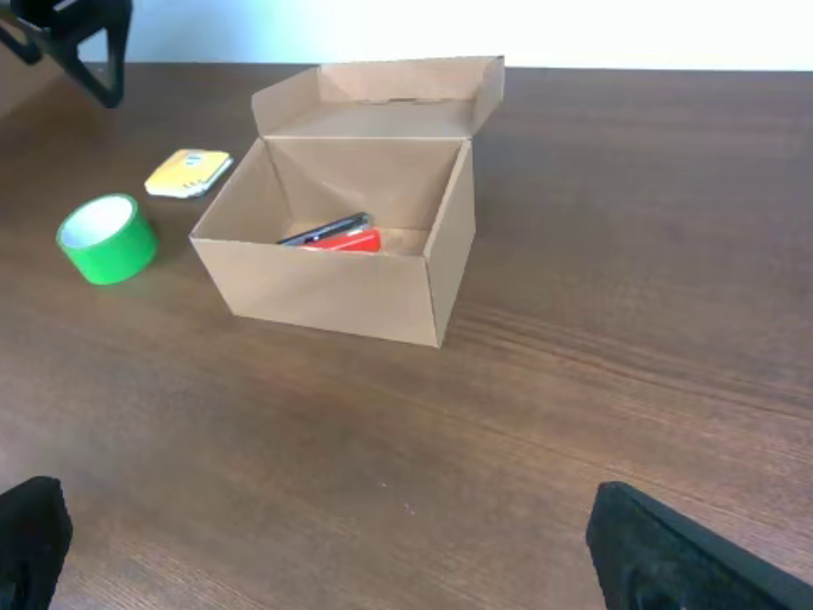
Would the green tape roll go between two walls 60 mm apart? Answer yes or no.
No.
